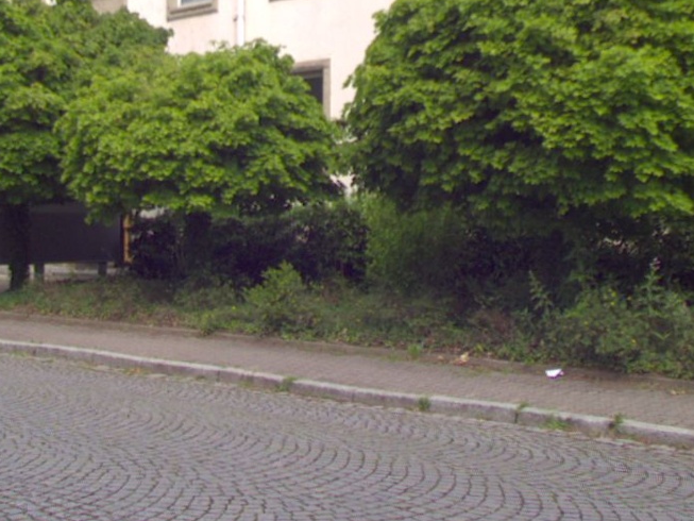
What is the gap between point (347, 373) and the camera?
1129 cm

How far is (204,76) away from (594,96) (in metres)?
6.05

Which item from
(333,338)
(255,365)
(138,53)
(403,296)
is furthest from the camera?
(138,53)

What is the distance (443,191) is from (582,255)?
1537mm

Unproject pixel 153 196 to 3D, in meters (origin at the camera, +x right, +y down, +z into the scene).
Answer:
(-2.60, -0.83, 13.97)

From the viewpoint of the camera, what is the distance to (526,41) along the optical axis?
1011 centimetres

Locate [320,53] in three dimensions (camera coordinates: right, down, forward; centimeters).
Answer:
(-52, -370, 1941)

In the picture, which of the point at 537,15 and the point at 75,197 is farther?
the point at 75,197

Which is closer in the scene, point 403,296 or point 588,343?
point 588,343

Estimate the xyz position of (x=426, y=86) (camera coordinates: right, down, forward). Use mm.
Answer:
(793, -1718, 10791)

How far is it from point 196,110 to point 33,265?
721 centimetres

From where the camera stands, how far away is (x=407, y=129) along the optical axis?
35.5 ft

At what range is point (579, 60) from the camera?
1021 centimetres

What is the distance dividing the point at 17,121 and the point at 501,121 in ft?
27.7

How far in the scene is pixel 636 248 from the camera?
1533cm

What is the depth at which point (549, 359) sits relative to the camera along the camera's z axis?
10.9 meters

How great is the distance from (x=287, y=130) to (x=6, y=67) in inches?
208

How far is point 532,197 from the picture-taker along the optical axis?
34.8 feet

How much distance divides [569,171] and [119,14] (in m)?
15.5

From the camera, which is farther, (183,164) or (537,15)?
(183,164)

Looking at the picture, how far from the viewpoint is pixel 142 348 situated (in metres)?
13.3

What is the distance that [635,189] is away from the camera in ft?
33.1

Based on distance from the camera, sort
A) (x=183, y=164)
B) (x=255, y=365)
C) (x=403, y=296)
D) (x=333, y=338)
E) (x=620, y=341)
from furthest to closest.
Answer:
1. (x=403, y=296)
2. (x=183, y=164)
3. (x=333, y=338)
4. (x=255, y=365)
5. (x=620, y=341)
